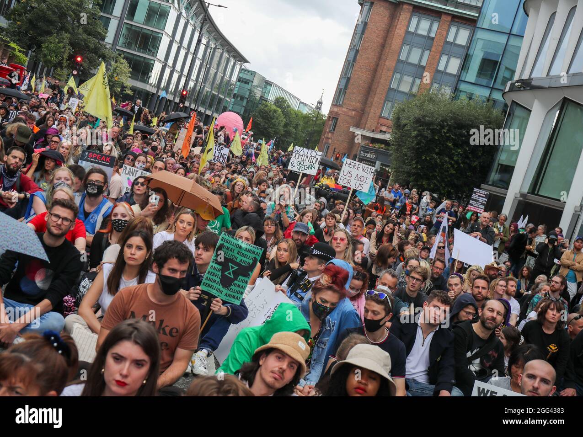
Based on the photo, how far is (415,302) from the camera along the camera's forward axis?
7375 mm

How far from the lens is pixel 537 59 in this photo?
2622 cm

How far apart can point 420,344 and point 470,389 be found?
636mm

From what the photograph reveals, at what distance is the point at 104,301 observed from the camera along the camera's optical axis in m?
5.21

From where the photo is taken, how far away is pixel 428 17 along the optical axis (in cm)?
5897

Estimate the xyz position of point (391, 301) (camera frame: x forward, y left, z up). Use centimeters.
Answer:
(630, -105, -86)

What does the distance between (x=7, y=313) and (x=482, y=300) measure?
242 inches

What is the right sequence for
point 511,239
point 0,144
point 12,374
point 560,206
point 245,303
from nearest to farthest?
1. point 12,374
2. point 245,303
3. point 0,144
4. point 511,239
5. point 560,206

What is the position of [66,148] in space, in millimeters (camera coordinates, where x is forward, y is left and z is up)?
(10466, 3932, 1216)

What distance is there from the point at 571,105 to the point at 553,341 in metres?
17.9

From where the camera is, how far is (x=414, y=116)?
33.6m

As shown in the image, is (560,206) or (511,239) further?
(560,206)

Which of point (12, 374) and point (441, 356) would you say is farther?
point (441, 356)

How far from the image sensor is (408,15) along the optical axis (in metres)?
59.2

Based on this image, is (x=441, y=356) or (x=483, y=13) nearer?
(x=441, y=356)

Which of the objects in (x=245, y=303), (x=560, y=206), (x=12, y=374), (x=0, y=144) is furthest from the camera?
(x=560, y=206)

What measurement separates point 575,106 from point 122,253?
21.5 meters

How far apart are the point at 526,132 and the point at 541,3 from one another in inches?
242

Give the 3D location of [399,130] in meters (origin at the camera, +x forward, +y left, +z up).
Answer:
(35.95, -6.46, 5.29)

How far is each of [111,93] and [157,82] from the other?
25627mm

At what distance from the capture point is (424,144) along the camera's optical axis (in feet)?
109

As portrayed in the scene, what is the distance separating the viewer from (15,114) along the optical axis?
1451cm

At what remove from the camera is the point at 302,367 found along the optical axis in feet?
13.4
